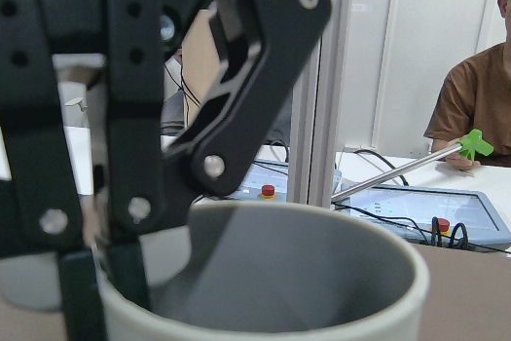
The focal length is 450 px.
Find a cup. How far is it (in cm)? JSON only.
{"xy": [289, 315], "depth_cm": 15.0}
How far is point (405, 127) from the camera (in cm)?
240.1
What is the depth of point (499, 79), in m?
1.389
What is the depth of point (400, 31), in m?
2.239
